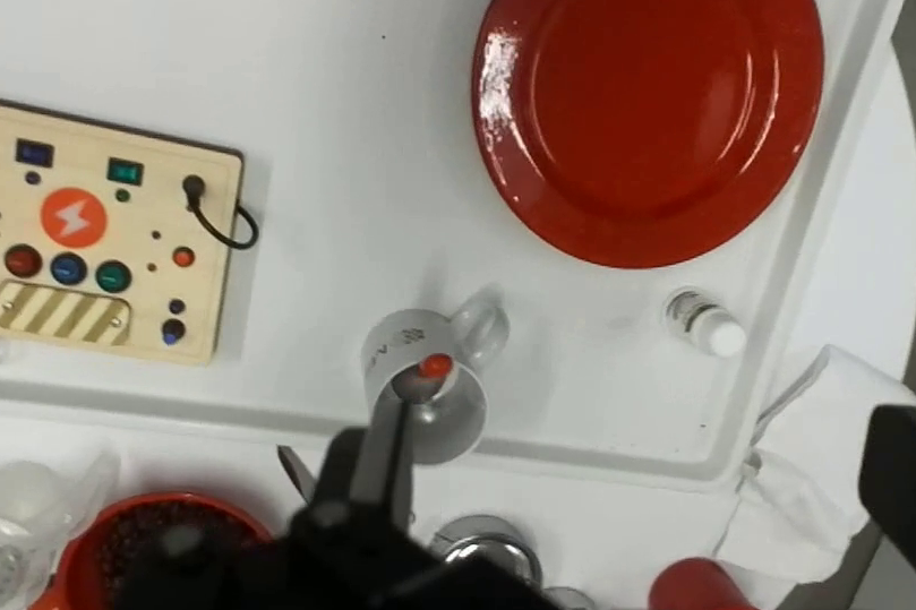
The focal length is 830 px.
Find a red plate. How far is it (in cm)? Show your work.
Pixel: (650, 70)
Edges: (473, 97), (819, 97)
Span in pixels = 819 − 473 = 346 px
True span ≈ 25.5 cm
Depth = focal length × true span ÷ span in pixels = 830 × 25.5 ÷ 346 = 61.2 cm
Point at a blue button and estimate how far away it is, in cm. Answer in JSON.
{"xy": [66, 268], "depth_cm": 53.6}
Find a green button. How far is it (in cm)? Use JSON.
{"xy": [111, 276], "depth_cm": 54.2}
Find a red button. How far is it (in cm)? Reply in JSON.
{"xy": [20, 257], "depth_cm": 53.0}
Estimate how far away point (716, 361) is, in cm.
68.5
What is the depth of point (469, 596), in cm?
9.1
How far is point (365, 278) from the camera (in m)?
0.606
